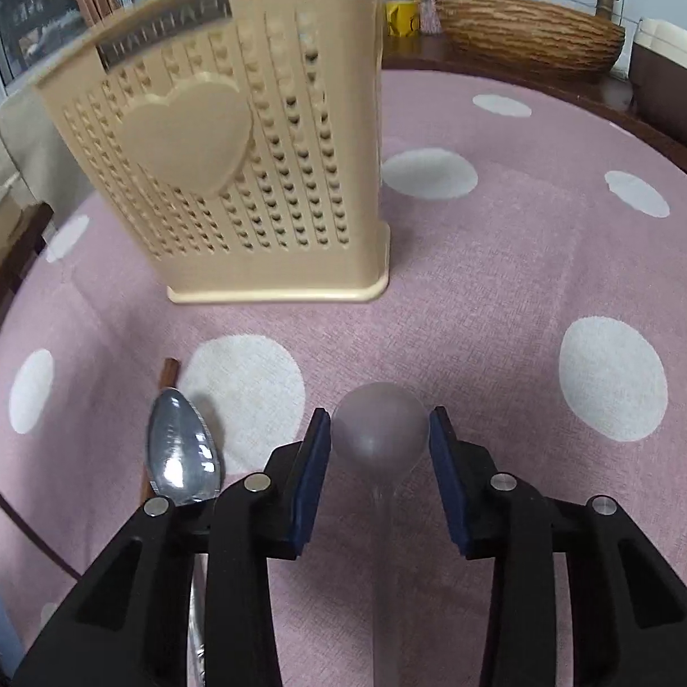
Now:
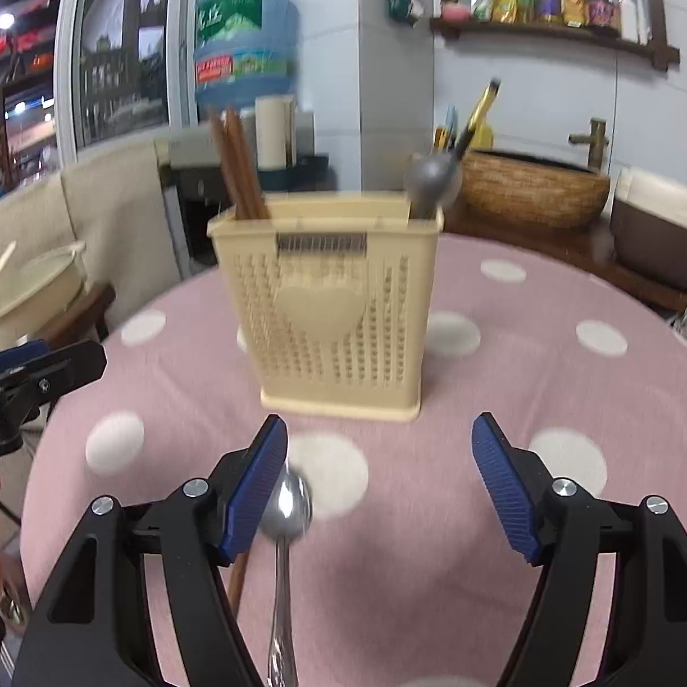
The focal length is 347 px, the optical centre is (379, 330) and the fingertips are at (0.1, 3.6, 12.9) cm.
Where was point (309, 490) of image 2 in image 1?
[218, 431]
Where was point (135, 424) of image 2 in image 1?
[46, 363]
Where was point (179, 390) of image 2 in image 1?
[86, 305]
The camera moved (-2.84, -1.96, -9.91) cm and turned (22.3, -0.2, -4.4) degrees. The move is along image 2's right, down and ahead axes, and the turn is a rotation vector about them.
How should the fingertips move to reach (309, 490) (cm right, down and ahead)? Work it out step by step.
Same point in image 1: (218, 431)
Lens distortion: large, but it has little effect on this depth
Without the rotation = (218, 431) rotated by (-22.3, 0.2, 4.4) degrees = (170, 588)
Disparity in x = 170 − 309 = -139 px
Pixels from centre = 170 − 379 = -209 px
Depth = (focal length × move right − pixels from centre × move ahead) ÷ disparity = (347 × (-2.84) − (-209) × (-9.91)) ÷ (-139) = (-985.48 − 2071.19) ÷ (-139) = -3056.67 ÷ (-139) = 22.0 cm
Right of the camera ≈ -4.9 cm
Down from the camera ≈ 11.2 cm
From the fingertips = (right, down, depth) − fingertips = (-4.9, 11.2, 22.0) − (0.1, 3.6, 12.9) = (-5.0, 7.6, 9.1) cm
Is that point where the fingertips would close? no
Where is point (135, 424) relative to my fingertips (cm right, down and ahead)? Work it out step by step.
Same point in image 1: (46, 363)
Lens distortion: too large to triangulate
Depth ≈ 24.7 cm
Right of the camera ≈ -22.1 cm
Down from the camera ≈ 8.6 cm
From the fingertips = (right, down, depth) − fingertips = (-22.1, 8.6, 24.7) − (0.1, 3.6, 12.9) = (-22.2, 5.0, 11.8) cm
Is that point where the fingertips would close? no
